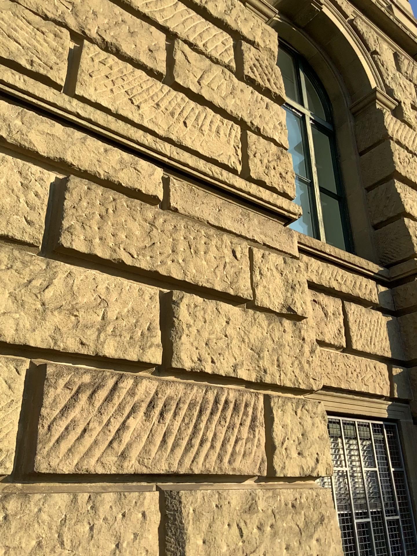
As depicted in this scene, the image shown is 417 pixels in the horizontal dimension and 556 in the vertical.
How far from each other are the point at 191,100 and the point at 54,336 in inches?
80.9

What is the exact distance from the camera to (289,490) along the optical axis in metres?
2.49

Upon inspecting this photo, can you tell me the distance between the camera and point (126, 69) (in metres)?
3.00

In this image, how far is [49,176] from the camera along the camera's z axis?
238 centimetres

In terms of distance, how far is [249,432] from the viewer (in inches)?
97.4

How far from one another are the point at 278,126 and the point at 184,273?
189cm

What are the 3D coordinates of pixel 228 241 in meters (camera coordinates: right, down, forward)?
(0.13, -0.20, 2.97)

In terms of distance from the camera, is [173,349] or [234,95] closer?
[173,349]

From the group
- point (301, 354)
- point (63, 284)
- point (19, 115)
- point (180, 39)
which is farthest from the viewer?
point (180, 39)

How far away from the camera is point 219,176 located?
3.20 m

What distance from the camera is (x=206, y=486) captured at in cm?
221

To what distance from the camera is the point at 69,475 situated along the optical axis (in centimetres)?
192

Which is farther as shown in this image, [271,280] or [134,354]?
[271,280]

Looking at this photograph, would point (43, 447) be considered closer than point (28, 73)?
Yes

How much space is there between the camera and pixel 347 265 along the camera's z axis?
4.27 meters

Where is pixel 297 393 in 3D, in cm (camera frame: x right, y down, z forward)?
(59, 79, 304)

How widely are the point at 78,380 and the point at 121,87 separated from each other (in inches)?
73.7

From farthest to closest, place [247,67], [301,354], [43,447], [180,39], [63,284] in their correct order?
[247,67]
[180,39]
[301,354]
[63,284]
[43,447]

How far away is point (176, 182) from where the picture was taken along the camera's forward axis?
2.94 metres

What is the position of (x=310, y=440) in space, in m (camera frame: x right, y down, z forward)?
(0.61, 1.00, 2.74)

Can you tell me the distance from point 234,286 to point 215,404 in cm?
76

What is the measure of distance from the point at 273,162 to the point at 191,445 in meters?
2.30

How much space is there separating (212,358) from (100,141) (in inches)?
54.3
